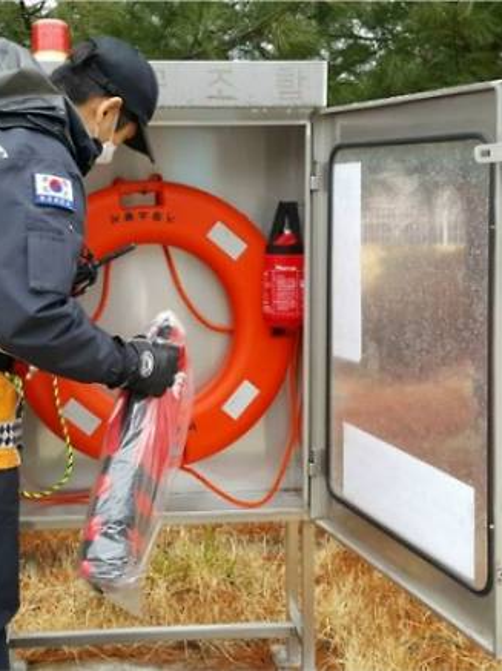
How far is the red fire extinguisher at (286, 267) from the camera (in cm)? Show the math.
Edge pixels: (282, 200), (282, 333)
Real span ≈ 29.4 cm
Apparent span = 333 - 200 = 133 px
Focal length ≈ 1150 px
Distance = focal length × real span / apparent span = 1150 × 29.4 / 133 = 254.2 cm
